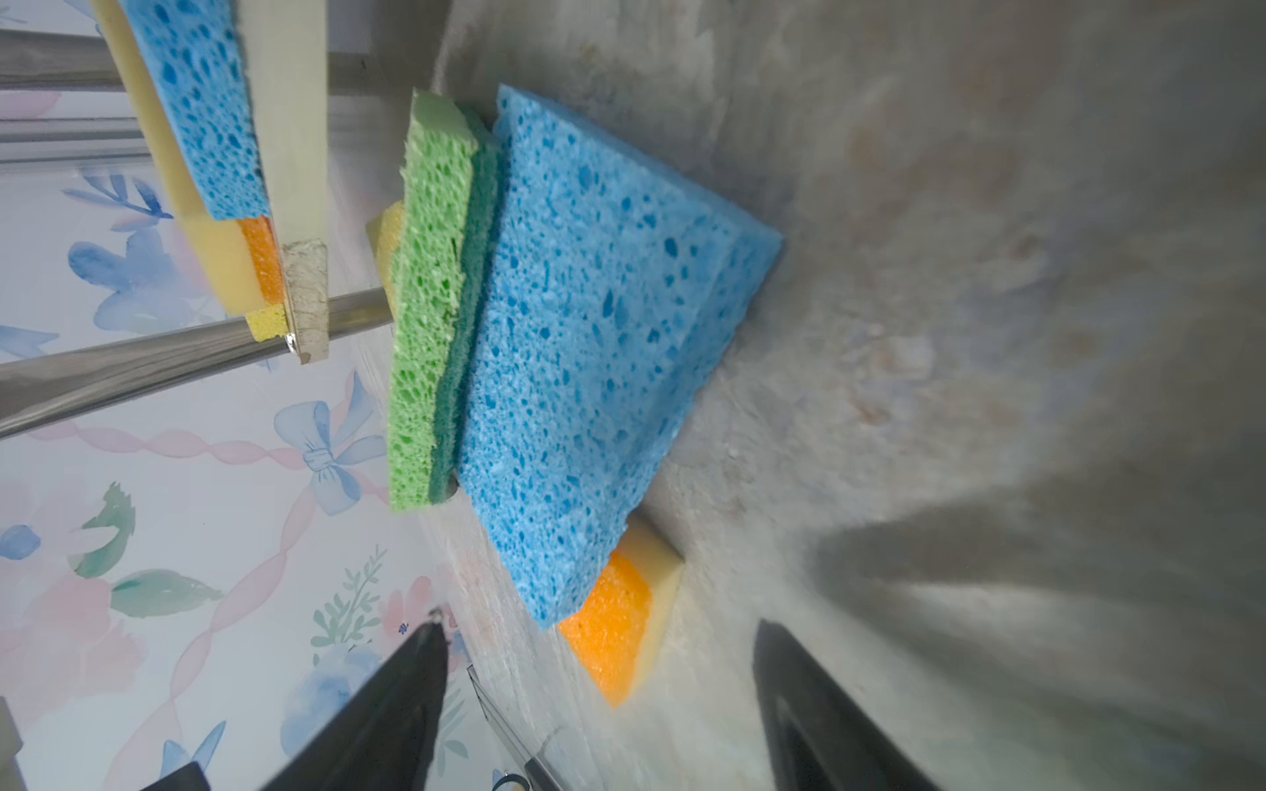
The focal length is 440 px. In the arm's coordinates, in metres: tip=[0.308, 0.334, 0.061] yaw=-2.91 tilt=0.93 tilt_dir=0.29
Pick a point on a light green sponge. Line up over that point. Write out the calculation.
Light green sponge: at (450, 146)
Spot straight below the gripper: (729, 544)
Gap right in the image ≈ -0.065 m
Gap up in the image ≈ 0.087 m
Image right, in the arm's axes = (cos(yaw), sin(yaw)) = (cos(-2.91), sin(-2.91)) = (-0.973, -0.230)
Image up, in the arm's axes = (-sin(yaw), cos(yaw)) = (0.230, -0.973)
Move = gap right × image right + gap up × image up = -0.065 × (-0.973, -0.230) + 0.087 × (0.230, -0.973) = (0.083, -0.070) m
New position = tip + move = (0.308, 0.334) + (0.083, -0.070) = (0.391, 0.264) m
Distance to move = √(0.083² + (-0.070)²) = 0.109 m
Already lined up (within 0.02 m)? 0.109 ≥ 0.02, so no
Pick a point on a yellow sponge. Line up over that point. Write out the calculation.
Yellow sponge: at (617, 627)
Spot straight below the gripper: (729, 544)
Gap right in the image ≈ -0.021 m
Gap up in the image ≈ -0.038 m
Image right, in the arm's axes = (cos(yaw), sin(yaw)) = (cos(-2.91), sin(-2.91)) = (-0.973, -0.230)
Image up, in the arm's axes = (-sin(yaw), cos(yaw)) = (0.230, -0.973)
Move = gap right × image right + gap up × image up = -0.021 × (-0.973, -0.230) + (-0.038) × (0.230, -0.973) = (0.012, 0.042) m
New position = tip + move = (0.308, 0.334) + (0.012, 0.042) = (0.320, 0.376) m
Distance to move = √(0.012² + 0.042²) = 0.044 m
Already lined up (within 0.02 m)? 0.044 ≥ 0.02, so no
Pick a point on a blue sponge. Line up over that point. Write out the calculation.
Blue sponge: at (186, 39)
Spot straight below the gripper: (729, 544)
Gap right in the image ≈ -0.074 m
Gap up in the image ≈ 0.104 m
Image right, in the arm's axes = (cos(yaw), sin(yaw)) = (cos(-2.91), sin(-2.91)) = (-0.973, -0.230)
Image up, in the arm's axes = (-sin(yaw), cos(yaw)) = (0.230, -0.973)
Move = gap right × image right + gap up × image up = -0.074 × (-0.973, -0.230) + 0.104 × (0.230, -0.973) = (0.096, -0.084) m
New position = tip + move = (0.308, 0.334) + (0.096, -0.084) = (0.404, 0.250) m
Distance to move = √(0.096² + (-0.084)²) = 0.128 m
Already lined up (within 0.02 m)? 0.128 ≥ 0.02, so no
